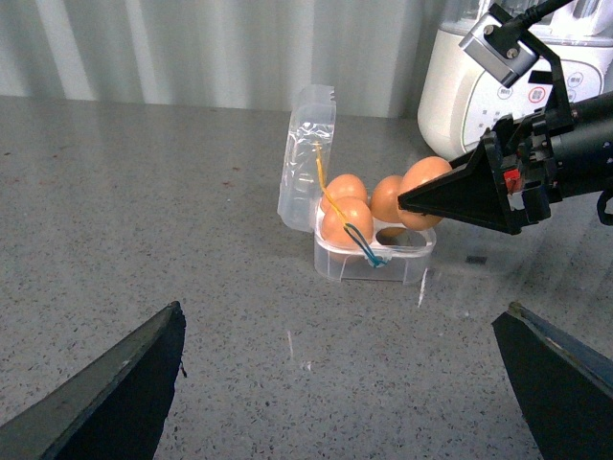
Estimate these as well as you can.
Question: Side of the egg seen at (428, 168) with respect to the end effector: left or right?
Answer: Right.

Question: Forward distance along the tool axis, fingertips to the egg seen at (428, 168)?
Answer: 0.195 m.

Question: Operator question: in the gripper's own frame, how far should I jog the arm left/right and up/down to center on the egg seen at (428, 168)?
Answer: 0.083 m right, 0.030 m down.

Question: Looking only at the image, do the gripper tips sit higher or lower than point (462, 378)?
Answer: Higher.

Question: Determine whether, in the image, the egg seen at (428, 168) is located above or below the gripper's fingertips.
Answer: Above.

